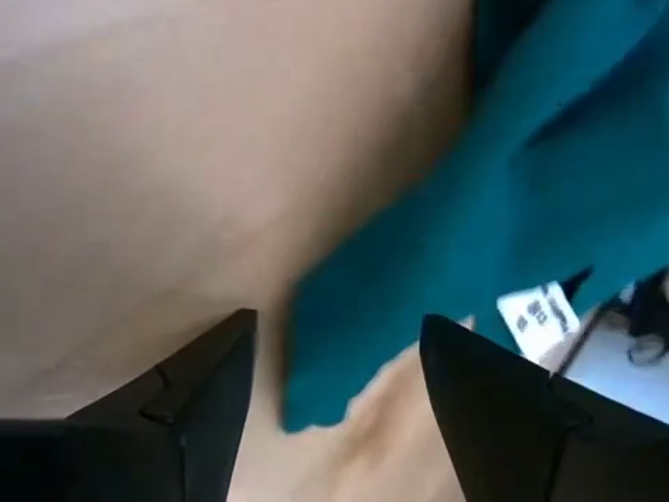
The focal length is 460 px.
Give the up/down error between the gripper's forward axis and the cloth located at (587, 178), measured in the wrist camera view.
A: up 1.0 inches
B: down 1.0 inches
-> A
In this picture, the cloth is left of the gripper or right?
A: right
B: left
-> A
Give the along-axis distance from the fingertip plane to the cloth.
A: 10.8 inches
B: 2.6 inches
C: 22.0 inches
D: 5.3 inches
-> B
